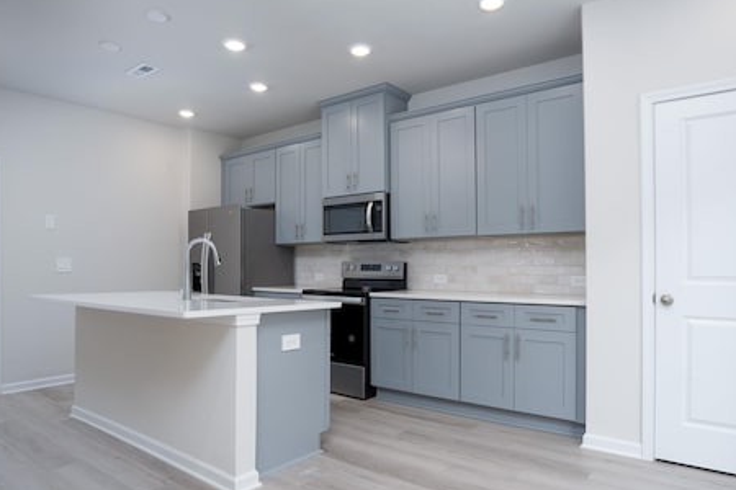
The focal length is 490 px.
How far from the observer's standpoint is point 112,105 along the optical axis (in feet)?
16.0

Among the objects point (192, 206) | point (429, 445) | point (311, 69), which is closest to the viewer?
point (429, 445)

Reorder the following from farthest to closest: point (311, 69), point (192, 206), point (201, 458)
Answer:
point (192, 206) → point (311, 69) → point (201, 458)

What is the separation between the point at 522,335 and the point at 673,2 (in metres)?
2.13

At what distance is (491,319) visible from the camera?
135 inches

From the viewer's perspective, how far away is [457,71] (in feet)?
13.2

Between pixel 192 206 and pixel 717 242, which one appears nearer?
pixel 717 242

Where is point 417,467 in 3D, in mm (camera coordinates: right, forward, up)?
(273, 2613, -1221)

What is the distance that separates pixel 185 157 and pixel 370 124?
8.16 feet

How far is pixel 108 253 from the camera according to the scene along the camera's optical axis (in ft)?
16.4

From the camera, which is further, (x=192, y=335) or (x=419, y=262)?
(x=419, y=262)

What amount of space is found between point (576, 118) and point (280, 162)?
305 cm

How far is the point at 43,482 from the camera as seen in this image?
245 cm

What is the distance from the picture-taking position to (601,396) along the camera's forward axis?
2857mm

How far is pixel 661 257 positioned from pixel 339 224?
8.83 feet

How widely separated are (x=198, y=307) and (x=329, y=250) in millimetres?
2896

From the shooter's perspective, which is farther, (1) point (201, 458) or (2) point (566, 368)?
(2) point (566, 368)

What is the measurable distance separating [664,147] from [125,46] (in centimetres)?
363

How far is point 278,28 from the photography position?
3.31m

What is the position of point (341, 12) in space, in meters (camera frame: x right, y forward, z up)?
(-0.17, 3.10, 1.46)

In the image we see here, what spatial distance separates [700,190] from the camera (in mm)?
2605

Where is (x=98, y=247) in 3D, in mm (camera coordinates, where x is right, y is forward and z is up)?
(-2714, 4928, -30)

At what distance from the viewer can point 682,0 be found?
8.73 ft
